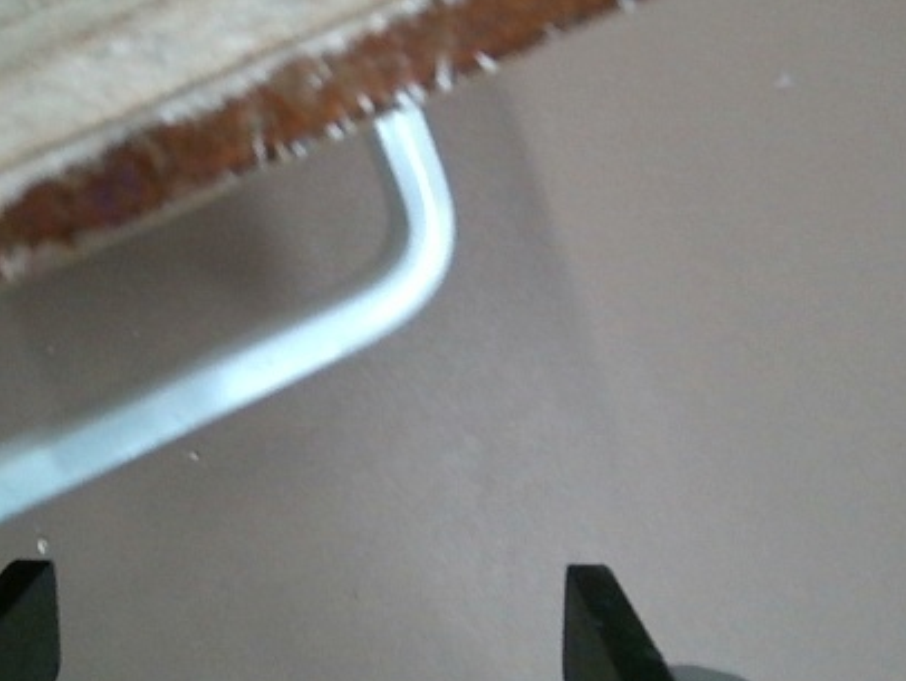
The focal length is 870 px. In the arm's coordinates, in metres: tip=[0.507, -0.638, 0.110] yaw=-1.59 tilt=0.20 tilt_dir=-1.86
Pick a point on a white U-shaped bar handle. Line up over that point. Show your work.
White U-shaped bar handle: at (309, 338)
Spot straight below the gripper: (257, 433)
Gap right in the image: about 0.000 m
Gap up in the image: about 0.058 m
Image right, in the arm's axes = (cos(yaw), sin(yaw)) = (cos(-1.59), sin(-1.59)) = (-0.019, -1.000)
Image up, in the arm's axes = (-sin(yaw), cos(yaw)) = (1.000, -0.019)
Move = gap right * image right + gap up * image up = 0.000 * (-0.019, -1.000) + 0.058 * (1.000, -0.019) = (0.058, -0.001) m
Target = tip + move = (0.507, -0.638) + (0.058, -0.001) = (0.565, -0.639) m
Length of the move = sqrt(0.058^2 + (-0.001)^2) = 0.058 m
Lined up before the move (within 0.02 m)? 0.058 >= 0.02, so no
